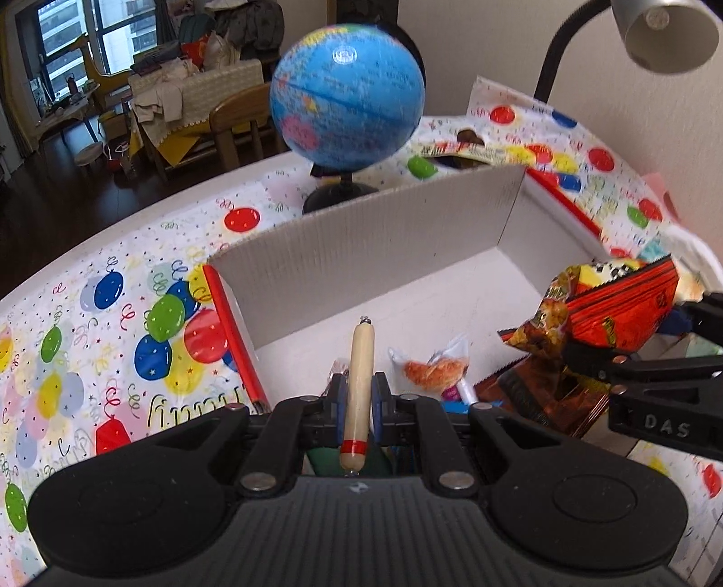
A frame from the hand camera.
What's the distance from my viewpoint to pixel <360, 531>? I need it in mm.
46

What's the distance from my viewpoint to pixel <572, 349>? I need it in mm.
154

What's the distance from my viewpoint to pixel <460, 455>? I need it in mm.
67

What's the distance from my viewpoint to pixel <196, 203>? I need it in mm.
382

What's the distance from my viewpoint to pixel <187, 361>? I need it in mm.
256

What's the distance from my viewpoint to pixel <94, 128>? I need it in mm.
2195

